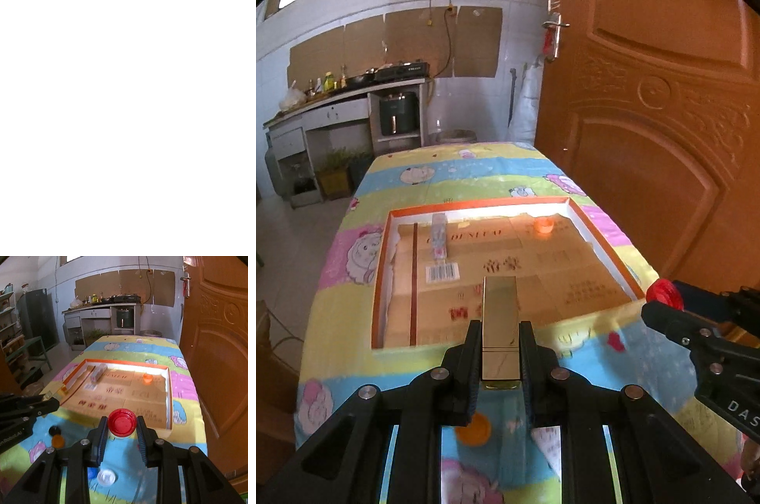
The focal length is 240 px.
Find the depth of the gold box @ x=499, y=310.
The camera is 11.4 centimetres from the gold box @ x=499, y=310.
Looking at this photo, is the spot at pixel x=570, y=111 or the tray @ x=381, y=272 farther from where the picture was taken?
The spot at pixel x=570, y=111, by depth.
What's the straight distance from the gold box @ x=499, y=310 over to the tray @ x=381, y=272?
That's roughly 19.9 centimetres.
Can you tell how far the spot at pixel x=560, y=95 is from the camera?
Depth: 64.9 centimetres.
Identify whichever of the spot at pixel x=317, y=346 and the spot at pixel x=304, y=287 lies farther from the camera.
The spot at pixel x=304, y=287 is the more distant one.
Compute the depth of the spot at pixel x=416, y=115 in camera coordinates.
Around 129.8 centimetres.
